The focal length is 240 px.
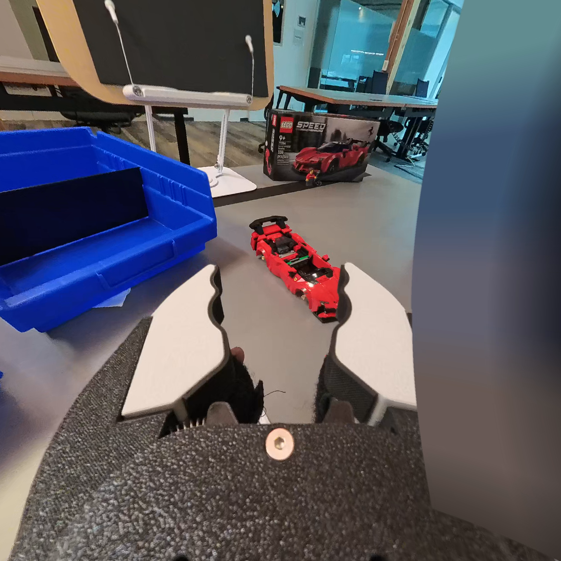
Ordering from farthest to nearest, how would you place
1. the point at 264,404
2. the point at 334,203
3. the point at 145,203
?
the point at 334,203 → the point at 145,203 → the point at 264,404

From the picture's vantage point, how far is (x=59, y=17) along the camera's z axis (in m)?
0.285

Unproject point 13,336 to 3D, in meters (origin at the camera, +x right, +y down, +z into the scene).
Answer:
(-0.243, 0.051, 0.214)

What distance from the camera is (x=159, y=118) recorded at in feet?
12.653

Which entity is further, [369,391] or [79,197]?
[79,197]

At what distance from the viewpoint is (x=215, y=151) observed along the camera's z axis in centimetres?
296.8

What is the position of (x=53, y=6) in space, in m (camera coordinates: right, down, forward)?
(-0.269, -0.326, 0.279)

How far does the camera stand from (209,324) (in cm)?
8.6

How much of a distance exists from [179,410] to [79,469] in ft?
0.068

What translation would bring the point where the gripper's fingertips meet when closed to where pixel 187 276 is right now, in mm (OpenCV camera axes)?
(-119, 3, 156)

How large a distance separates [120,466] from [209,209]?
0.912ft

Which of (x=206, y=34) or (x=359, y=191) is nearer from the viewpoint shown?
(x=206, y=34)

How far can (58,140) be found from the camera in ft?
1.161

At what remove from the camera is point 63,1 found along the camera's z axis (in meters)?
0.282

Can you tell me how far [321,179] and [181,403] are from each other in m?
0.651

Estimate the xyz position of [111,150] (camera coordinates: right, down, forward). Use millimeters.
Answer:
(-260, -200, 362)

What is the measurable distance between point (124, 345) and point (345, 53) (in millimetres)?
6407

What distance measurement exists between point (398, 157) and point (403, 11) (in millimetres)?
1854

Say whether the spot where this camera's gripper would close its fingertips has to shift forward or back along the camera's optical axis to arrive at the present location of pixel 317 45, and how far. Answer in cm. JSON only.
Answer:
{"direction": "forward", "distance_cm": 431.3}

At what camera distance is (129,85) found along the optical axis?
0.334 metres

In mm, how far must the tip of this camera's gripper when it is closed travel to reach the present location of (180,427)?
98

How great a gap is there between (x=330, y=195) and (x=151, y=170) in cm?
38.8

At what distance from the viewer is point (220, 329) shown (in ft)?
0.274

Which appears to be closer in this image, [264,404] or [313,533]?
[313,533]

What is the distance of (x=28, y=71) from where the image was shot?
3.306 feet

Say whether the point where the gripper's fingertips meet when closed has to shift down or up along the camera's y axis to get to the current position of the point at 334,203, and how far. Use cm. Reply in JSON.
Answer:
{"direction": "up", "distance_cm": 16.7}

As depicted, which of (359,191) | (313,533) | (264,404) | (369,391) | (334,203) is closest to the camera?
(313,533)
